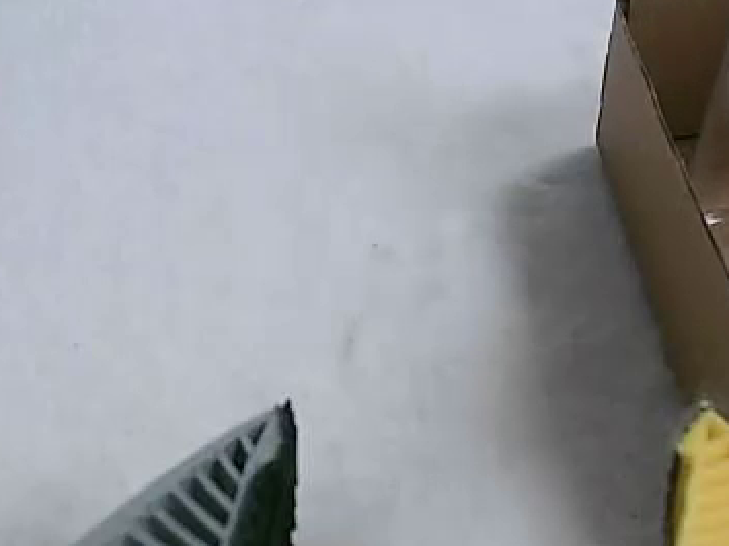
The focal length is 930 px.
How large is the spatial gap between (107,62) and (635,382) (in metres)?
0.23

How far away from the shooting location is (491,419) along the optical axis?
243mm

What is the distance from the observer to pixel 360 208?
0.29 meters

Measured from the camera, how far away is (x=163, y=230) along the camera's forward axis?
0.29 metres

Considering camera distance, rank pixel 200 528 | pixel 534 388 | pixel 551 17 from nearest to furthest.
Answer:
pixel 200 528, pixel 534 388, pixel 551 17

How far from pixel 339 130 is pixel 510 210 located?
68 millimetres

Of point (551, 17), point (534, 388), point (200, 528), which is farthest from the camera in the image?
point (551, 17)

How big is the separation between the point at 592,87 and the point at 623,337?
0.338 ft

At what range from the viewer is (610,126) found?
0.28 m

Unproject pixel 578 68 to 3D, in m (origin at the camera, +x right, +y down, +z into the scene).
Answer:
(0.075, -0.072, 0.324)

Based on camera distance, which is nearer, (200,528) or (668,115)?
(200,528)

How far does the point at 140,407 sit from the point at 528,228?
125 mm

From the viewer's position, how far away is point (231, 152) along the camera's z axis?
1.029ft

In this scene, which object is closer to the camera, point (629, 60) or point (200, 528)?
point (200, 528)

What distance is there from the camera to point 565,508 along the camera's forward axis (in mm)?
227

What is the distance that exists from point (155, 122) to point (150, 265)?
0.215ft

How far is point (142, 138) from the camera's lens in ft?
1.06

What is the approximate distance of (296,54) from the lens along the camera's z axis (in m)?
0.34

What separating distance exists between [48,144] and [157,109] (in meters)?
0.04

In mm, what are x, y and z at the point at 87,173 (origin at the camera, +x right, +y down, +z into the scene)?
(-94, -34, 313)

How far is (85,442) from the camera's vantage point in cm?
25.1

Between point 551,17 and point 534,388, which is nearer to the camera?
point 534,388

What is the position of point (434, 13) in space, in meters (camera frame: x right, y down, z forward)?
(0.027, -0.099, 0.351)
